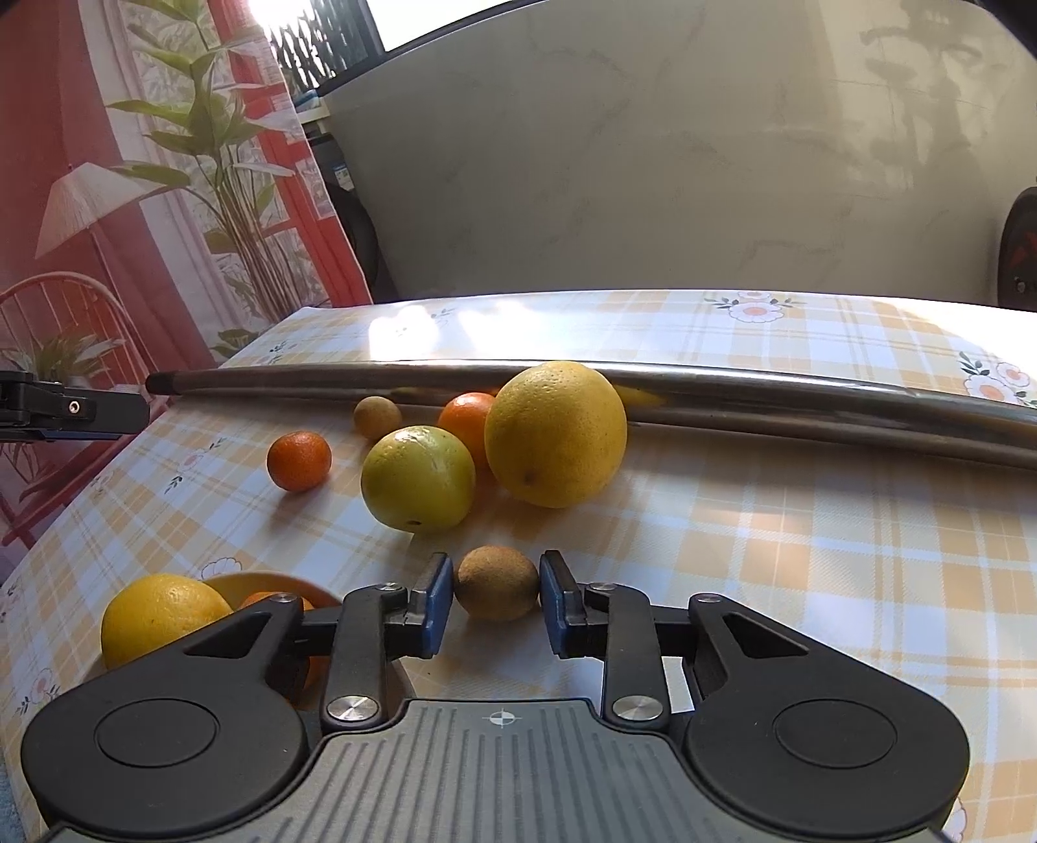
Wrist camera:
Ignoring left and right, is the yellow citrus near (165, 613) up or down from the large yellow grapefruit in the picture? down
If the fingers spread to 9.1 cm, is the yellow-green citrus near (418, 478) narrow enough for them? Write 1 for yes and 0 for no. 1
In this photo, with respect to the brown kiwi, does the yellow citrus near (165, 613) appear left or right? left
